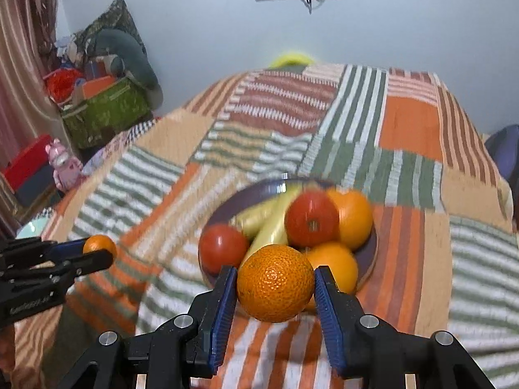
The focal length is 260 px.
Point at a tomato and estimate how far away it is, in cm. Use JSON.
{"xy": [222, 244], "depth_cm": 23.6}
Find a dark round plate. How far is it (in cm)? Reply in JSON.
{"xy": [261, 190], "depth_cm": 32.6}
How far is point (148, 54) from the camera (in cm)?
121.5
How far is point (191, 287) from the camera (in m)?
0.25
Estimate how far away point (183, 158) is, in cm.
42.0
